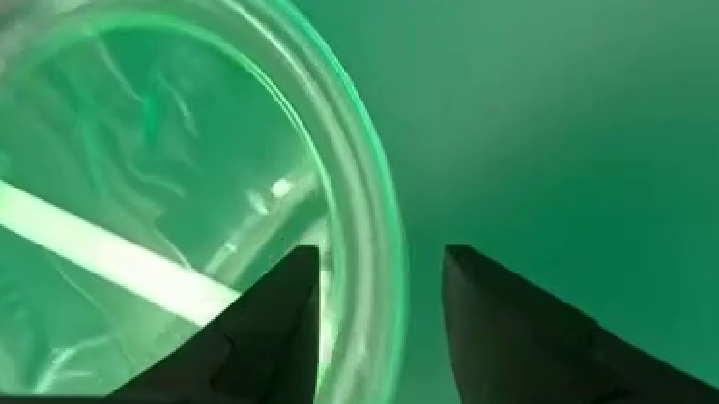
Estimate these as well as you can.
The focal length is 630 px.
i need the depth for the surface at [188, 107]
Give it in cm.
15.5 cm.
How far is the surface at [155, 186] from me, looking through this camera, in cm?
15.9 cm.
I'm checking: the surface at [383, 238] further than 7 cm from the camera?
Yes.
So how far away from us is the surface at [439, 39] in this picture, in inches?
5.2 in.
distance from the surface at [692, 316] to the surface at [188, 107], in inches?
4.7 in.
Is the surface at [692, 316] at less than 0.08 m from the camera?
No.
